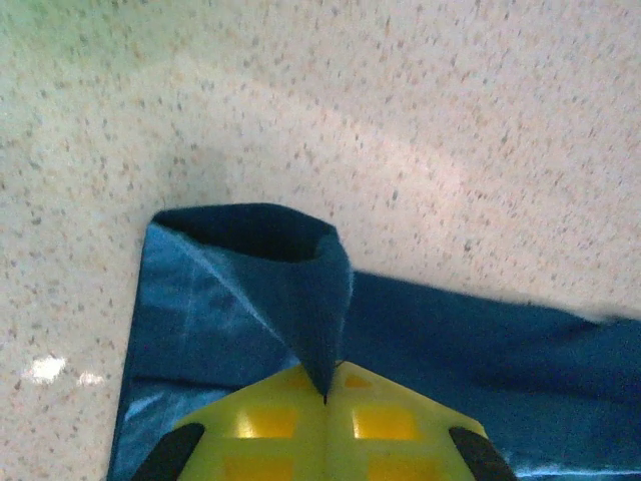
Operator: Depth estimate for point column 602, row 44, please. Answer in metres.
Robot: 0.26 m
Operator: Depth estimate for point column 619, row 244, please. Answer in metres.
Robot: 0.30 m
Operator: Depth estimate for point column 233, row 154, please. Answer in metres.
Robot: 0.20 m
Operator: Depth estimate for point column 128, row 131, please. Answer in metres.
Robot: 0.19 m
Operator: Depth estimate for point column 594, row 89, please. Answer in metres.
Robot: 0.27 m
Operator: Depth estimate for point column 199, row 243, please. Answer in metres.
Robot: 0.19 m
